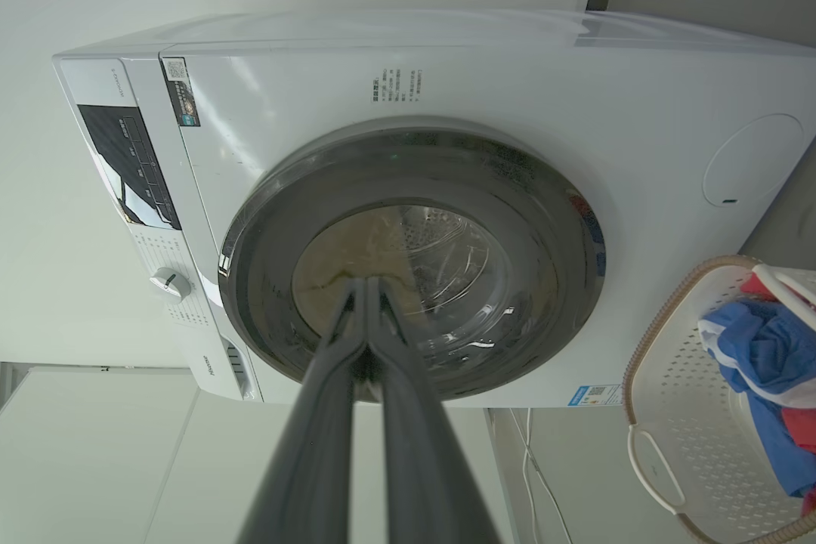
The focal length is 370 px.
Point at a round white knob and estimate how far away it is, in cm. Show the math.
Pixel: (171, 284)
Edge pixels: (157, 271), (183, 297)
Size in the image = sqrt((183 - 157)**2 + (297 - 271)**2) = 37 px
True size ~ 5.1 cm
Distance = focal length * true size / size in the image = 370 * 5.1 / 37 = 51.0 cm
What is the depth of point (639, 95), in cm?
35.9
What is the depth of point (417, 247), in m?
0.516
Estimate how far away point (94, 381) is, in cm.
141.9
